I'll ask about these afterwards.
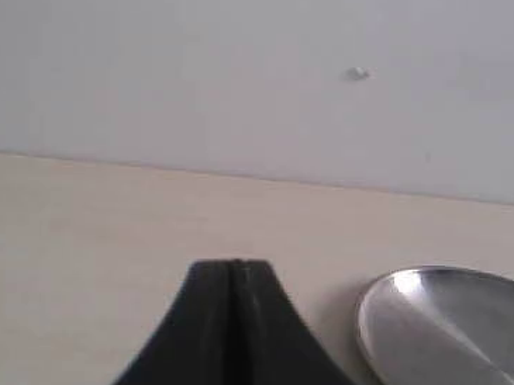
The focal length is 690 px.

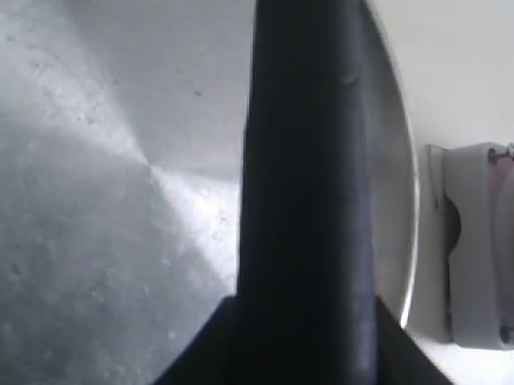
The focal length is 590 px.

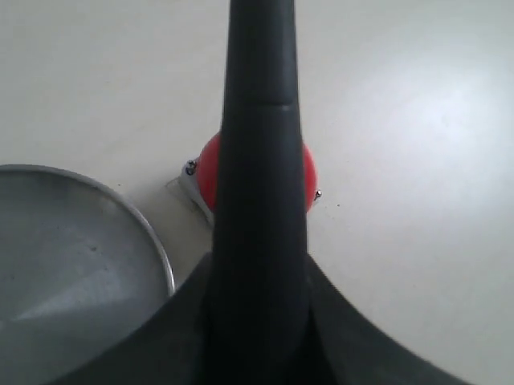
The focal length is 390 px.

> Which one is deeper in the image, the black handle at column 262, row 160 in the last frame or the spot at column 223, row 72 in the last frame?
spot at column 223, row 72 in the last frame
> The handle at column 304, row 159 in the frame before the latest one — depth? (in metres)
0.084
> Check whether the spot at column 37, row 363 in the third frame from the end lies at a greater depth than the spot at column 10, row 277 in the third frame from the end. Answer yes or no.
no
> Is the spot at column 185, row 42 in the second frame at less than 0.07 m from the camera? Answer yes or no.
no
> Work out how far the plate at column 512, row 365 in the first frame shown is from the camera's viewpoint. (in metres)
0.493
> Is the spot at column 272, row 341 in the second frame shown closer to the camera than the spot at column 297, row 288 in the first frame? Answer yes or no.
yes
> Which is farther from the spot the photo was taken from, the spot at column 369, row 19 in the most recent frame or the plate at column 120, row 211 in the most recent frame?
spot at column 369, row 19 in the most recent frame
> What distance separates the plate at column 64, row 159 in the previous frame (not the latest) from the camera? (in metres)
0.147
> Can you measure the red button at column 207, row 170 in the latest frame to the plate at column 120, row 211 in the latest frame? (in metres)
0.070
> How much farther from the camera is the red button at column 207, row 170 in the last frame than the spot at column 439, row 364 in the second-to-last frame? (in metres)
0.038
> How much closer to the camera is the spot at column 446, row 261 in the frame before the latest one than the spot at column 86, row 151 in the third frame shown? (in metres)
0.061
